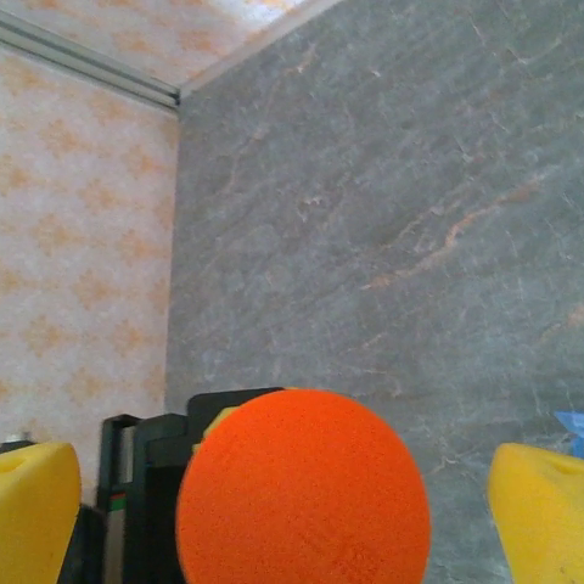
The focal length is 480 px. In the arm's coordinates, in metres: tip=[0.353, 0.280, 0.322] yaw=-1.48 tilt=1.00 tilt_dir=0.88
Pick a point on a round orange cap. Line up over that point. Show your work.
Round orange cap: pixel (303, 487)
Spot straight below the gripper: (328, 459)
Gap right in the picture ≈ -0.004 m
Gap up in the picture ≈ -0.006 m
Picture right, in the arm's axes = (cos(yaw), sin(yaw)) = (cos(-1.48), sin(-1.48)) = (0.091, -0.996)
Picture up, in the arm's axes = (-sin(yaw), cos(yaw)) = (0.996, 0.091)
Move = gap right × picture right + gap up × picture up = -0.004 × (0.091, -0.996) + (-0.006) × (0.996, 0.091) = (-0.006, 0.003) m
Goal = tip + move = (0.353, 0.280) + (-0.006, 0.003) = (0.347, 0.283) m
Length of the move = √((-0.006)² + 0.003²) = 0.007 m
Lined up already (within 0.02 m)? 0.007 < 0.02, so yes
